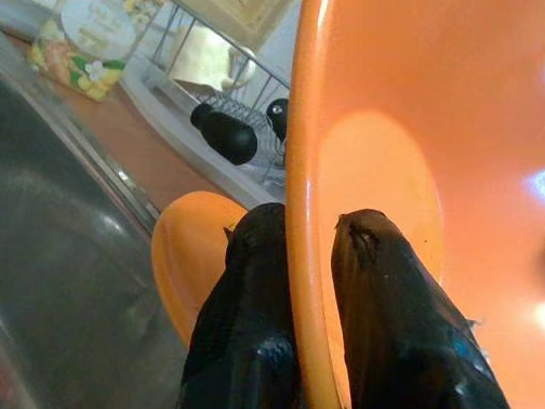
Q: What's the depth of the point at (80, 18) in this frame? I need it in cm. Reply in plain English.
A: The depth of the point at (80, 18) is 37.8 cm.
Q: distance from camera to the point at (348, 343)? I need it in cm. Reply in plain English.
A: The camera sees the point at (348, 343) at a depth of 7.2 cm.
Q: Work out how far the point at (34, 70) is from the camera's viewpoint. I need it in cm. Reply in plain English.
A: The point at (34, 70) lies at roughly 36.8 cm from the camera.
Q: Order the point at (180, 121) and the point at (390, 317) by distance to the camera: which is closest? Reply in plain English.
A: Between the point at (180, 121) and the point at (390, 317), the lens is nearest to the point at (390, 317).
